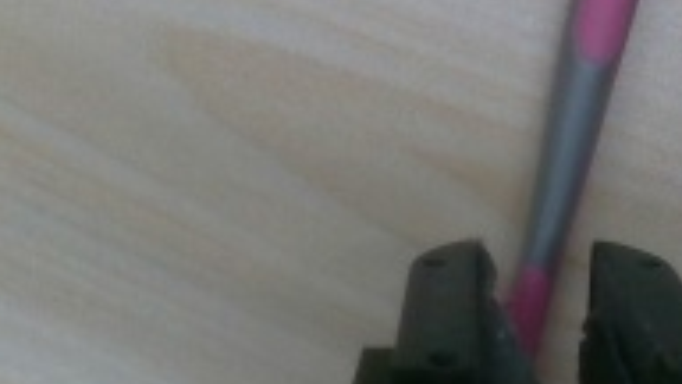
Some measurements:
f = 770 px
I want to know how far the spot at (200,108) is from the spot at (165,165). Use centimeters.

Around 1.1 cm.

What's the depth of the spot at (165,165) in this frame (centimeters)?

Around 13.4 cm.

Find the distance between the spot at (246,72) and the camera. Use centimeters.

Around 12.9 cm.

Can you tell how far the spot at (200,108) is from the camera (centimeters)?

Around 13.1 cm.

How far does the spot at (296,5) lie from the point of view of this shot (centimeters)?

Around 12.7 cm.

